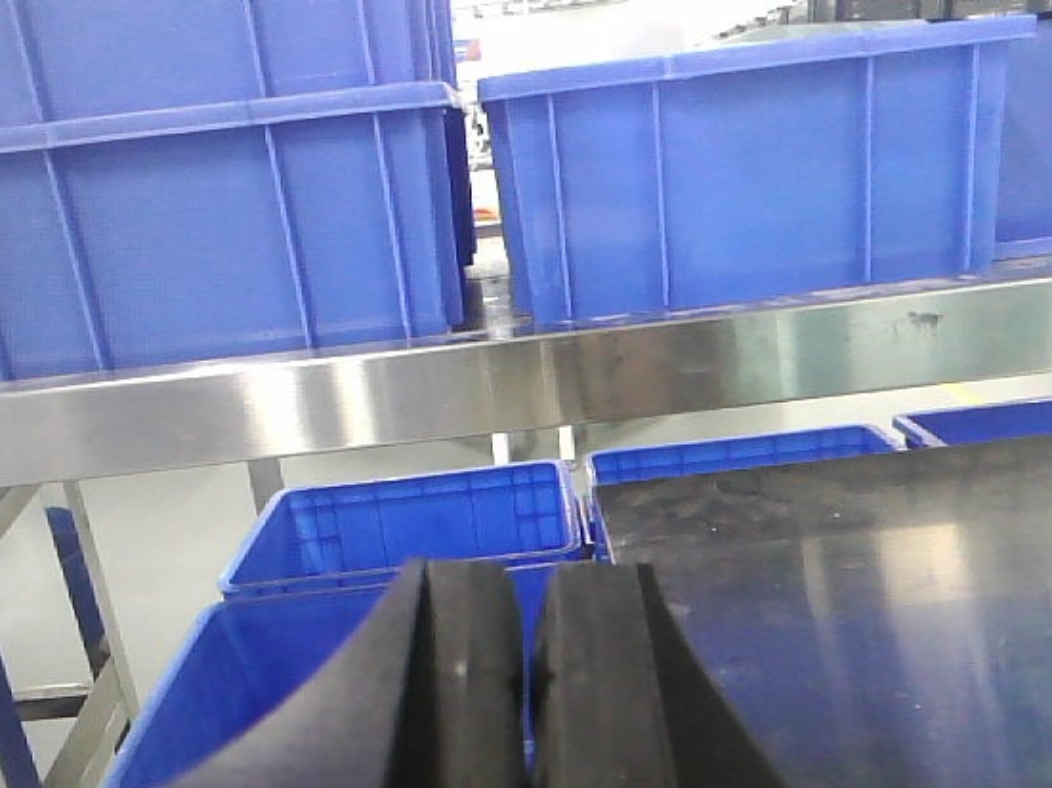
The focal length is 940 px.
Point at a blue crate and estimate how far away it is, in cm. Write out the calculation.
Location: (737, 172)
Endpoints: (503, 205), (1000, 140)
Size in pixels = sqrt((1000 - 503)^2 + (205 - 140)^2) = 501 px
Real size: about 32.5 cm
Distance from the camera = focal length * real size / size in pixels = 940 * 32.5 / 501 = 61.0 cm
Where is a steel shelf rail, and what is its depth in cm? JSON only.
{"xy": [1047, 315], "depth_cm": 57.6}
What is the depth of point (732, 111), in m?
0.604
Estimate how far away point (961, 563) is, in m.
0.465
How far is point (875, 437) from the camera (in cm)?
127.0
